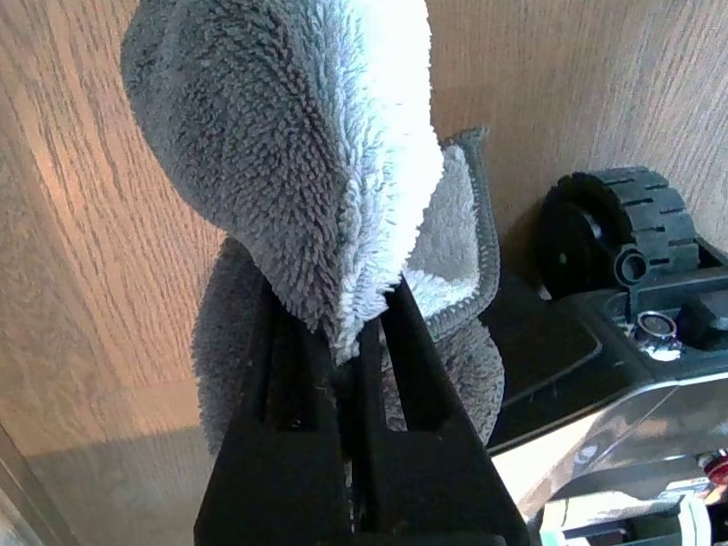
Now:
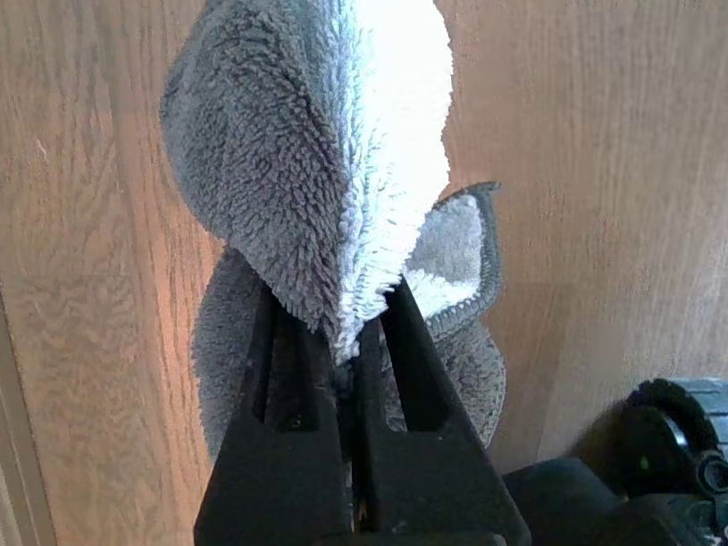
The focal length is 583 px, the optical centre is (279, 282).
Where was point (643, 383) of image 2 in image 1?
[562, 179]
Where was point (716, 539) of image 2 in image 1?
[629, 326]
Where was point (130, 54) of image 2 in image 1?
out of view
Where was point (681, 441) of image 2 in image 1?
[597, 233]
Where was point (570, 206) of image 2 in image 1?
out of view
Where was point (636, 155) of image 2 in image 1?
out of view
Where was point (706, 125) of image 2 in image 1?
out of view
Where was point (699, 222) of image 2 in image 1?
out of view
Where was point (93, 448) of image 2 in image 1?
[10, 331]
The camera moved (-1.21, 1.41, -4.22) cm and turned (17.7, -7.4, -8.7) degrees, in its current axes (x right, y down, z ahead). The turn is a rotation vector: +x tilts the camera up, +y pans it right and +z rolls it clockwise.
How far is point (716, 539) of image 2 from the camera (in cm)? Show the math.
Same point in image 1: (629, 326)
Lens distortion: small
Corrected for the turn = (629, 326) rotated by (-17.7, 7.4, 8.7) degrees = (754, 604)
Shift in y = 604 − 539 = 65 px
Pixels from centre = 604 − 282 = 322 px
Depth = (focal length × move down − pixels from centre × move ahead) / shift = (583 × 1.41 − 322 × (-4.22)) / 65 = (822.03 − (-1358.84)) / 65 = 2180.87 / 65 = 33.6 cm
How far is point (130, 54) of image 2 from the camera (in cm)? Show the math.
Same point in image 1: out of view, so can't triangulate
Estimated depth ≈ 41.7 cm
